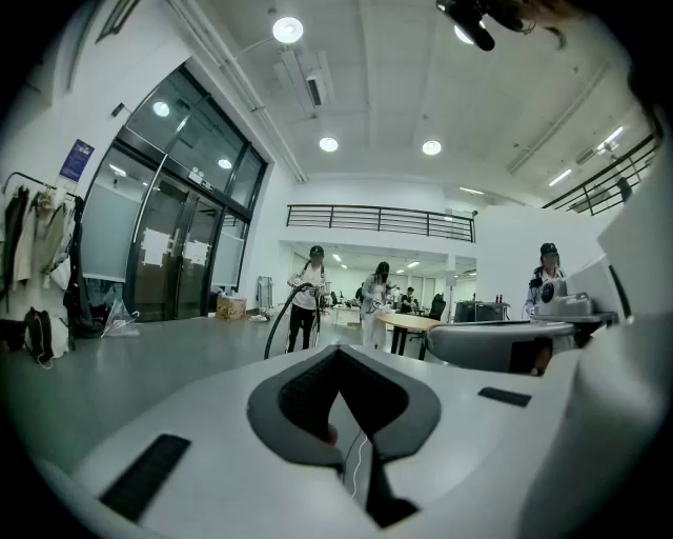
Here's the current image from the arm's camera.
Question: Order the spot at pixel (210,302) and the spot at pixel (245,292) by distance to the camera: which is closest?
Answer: the spot at pixel (210,302)

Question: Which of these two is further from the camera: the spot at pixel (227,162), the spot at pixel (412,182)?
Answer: the spot at pixel (412,182)

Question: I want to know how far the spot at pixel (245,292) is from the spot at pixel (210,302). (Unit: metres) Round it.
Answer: 0.9m

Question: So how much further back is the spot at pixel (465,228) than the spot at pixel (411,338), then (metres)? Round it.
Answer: 0.7m

